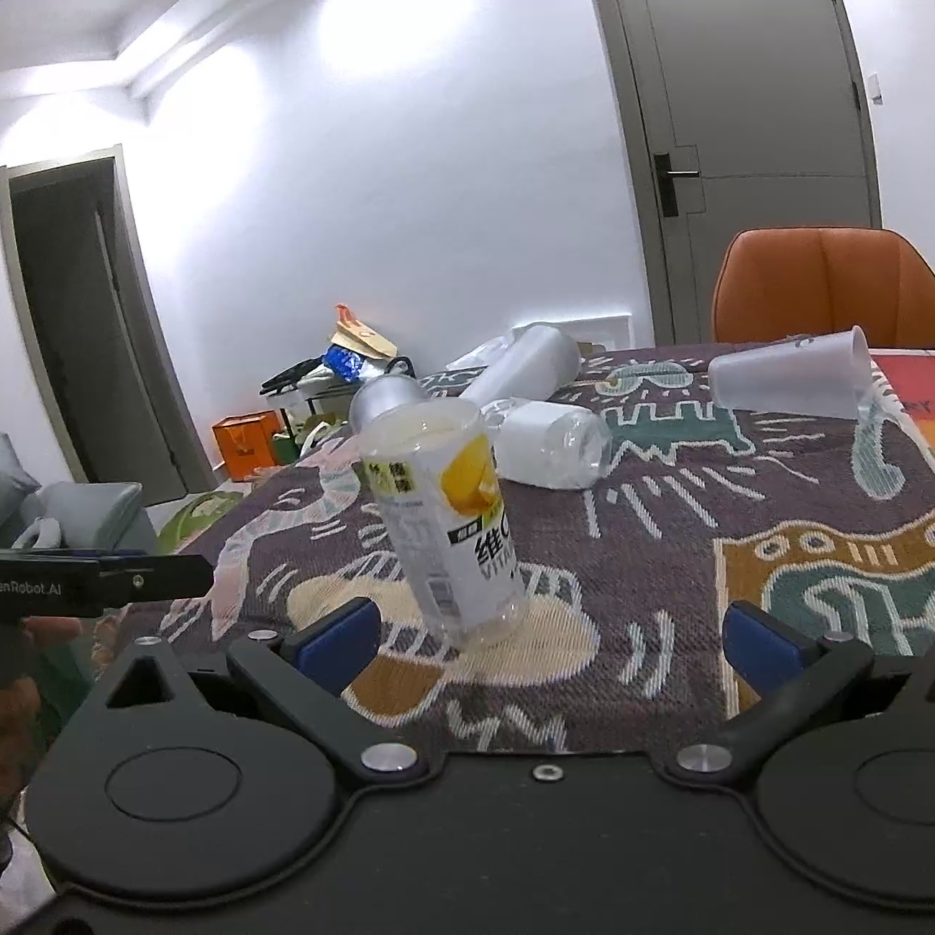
Imagine showing someone this image flipped left-to-right; which object would they see farther left, the frosted cup at (822, 375) or the lemon-label cup at (426, 456)?
=> the frosted cup
To guard the lemon-label cup at (426, 456) against a sideways collision with the frosted cup at (822, 375), on which side of the lemon-label cup at (426, 456) should a bumper go, left or right?
=> right
If the camera pans right, will the patterned cloth at (830, 523) drift toward the middle of the frame?
=> yes
If the camera faces along -z, as in OpenGL, which would have the larger z coordinate, the frosted cup at (822, 375) or the lemon-label cup at (426, 456)?
=> the lemon-label cup
